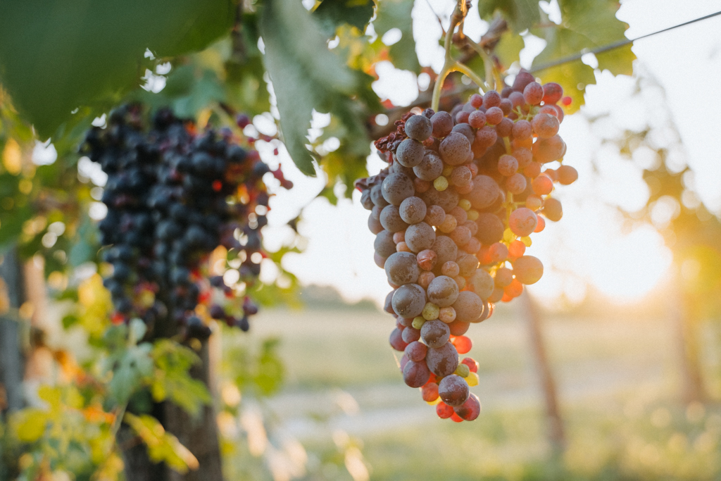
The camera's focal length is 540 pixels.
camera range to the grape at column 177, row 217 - 39 cm.
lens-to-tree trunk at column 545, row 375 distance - 213 cm.
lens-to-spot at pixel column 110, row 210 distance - 43 cm.
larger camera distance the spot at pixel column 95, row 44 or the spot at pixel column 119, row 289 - The spot at pixel column 119, row 289.
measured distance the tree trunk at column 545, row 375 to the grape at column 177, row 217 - 202 cm.
